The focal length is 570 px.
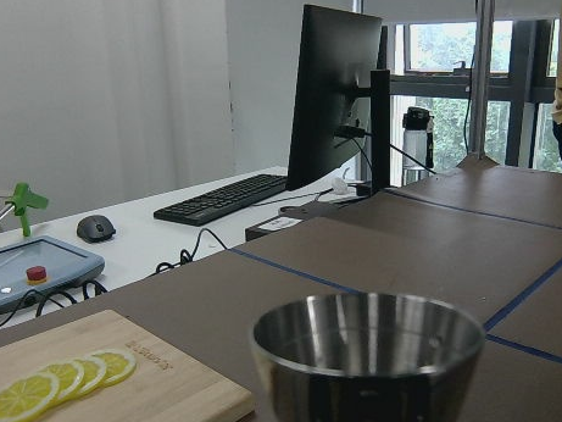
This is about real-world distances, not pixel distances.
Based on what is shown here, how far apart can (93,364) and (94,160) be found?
2.40m

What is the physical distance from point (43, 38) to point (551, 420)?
8.480 ft

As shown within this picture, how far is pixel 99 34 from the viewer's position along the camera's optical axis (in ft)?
8.84

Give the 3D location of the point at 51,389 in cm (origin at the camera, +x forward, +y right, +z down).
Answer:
(46.7, -18.5, 14.5)

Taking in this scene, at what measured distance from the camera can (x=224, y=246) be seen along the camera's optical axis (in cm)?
113.7

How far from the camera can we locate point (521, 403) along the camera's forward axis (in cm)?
46.3

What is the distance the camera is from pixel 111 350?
53.6 cm

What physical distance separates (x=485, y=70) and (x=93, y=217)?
3.102ft

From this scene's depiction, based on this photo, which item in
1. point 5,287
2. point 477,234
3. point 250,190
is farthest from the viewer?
point 250,190

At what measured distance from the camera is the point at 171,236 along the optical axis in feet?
4.05

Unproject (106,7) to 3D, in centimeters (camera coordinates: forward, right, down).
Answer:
(270.1, -79.8, -93.3)

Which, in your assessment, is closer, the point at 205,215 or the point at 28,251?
the point at 28,251

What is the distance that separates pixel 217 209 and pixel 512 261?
0.76 meters

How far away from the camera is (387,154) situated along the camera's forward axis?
3.945ft

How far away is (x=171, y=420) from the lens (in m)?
0.44

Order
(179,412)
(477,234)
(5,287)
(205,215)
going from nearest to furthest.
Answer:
(179,412) → (477,234) → (5,287) → (205,215)

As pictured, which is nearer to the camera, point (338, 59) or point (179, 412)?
point (179, 412)

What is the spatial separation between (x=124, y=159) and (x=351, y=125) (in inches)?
74.49

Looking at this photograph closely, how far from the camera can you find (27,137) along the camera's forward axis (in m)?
2.54

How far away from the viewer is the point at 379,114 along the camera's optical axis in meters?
1.18

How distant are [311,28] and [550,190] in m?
0.58

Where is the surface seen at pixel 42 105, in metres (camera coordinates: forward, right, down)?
(2.565, -1.038, -0.458)

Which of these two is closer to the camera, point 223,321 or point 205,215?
point 223,321
